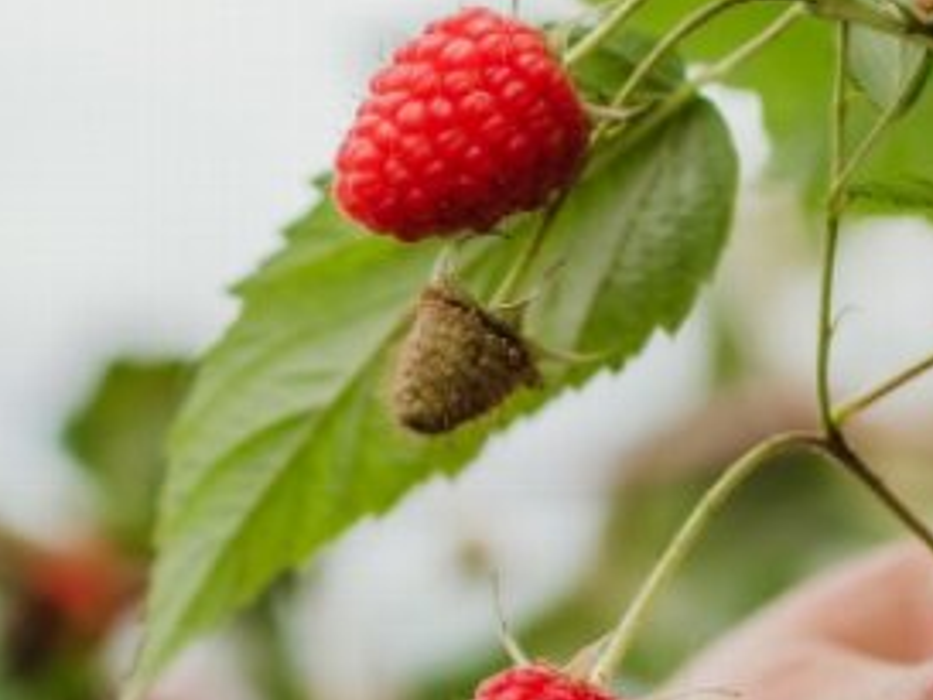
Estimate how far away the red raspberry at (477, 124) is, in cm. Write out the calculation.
Endpoints: (337, 148), (590, 146)
Real size ≈ 2.6 cm
Apparent size = √((590 − 337)² + (148 − 146)²) = 253 px
Focal length ≈ 2540 px
Depth = focal length × real size ÷ apparent size = 2540 × 2.6 ÷ 253 = 26.1 cm
